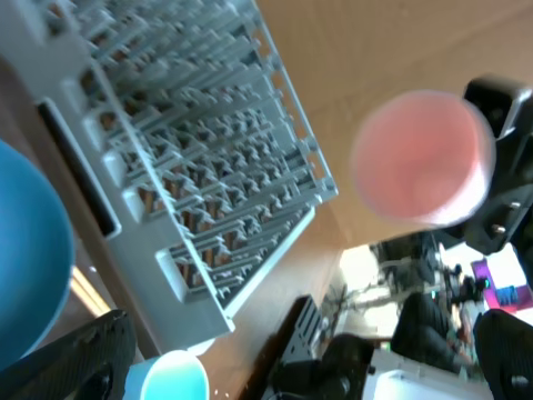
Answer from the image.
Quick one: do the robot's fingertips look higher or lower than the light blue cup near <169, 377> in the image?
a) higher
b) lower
a)
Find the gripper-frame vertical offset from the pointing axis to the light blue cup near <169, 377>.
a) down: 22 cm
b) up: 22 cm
a)
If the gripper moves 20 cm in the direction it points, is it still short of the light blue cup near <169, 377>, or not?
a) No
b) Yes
a)
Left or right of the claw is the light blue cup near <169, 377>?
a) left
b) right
a)
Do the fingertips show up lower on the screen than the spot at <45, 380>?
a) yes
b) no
b)
